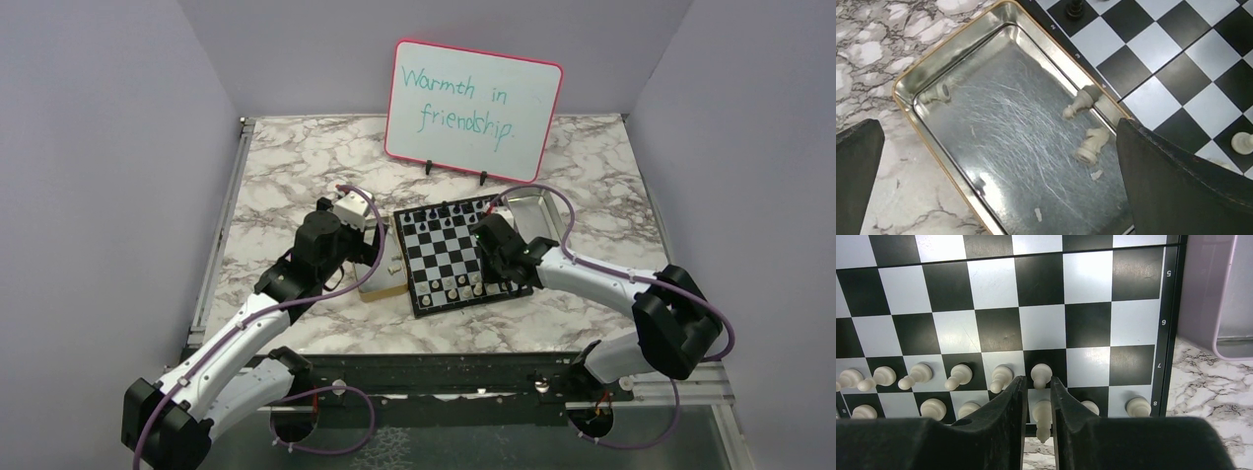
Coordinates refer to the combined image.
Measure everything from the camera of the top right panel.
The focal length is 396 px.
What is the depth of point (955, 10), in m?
0.351
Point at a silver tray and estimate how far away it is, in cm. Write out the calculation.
Pixel: (992, 165)
Edges: (968, 201), (1105, 98)
Size in the image = √((1105 − 968)² + (201 − 98)²) = 171 px
True size ≈ 13.0 cm
Distance from the camera = focal length × true size ÷ size in the image = 396 × 13.0 ÷ 171 = 30.1 cm
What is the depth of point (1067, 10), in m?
0.320
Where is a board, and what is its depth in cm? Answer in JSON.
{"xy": [1220, 9], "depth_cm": 31.7}
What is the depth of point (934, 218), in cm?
30.3
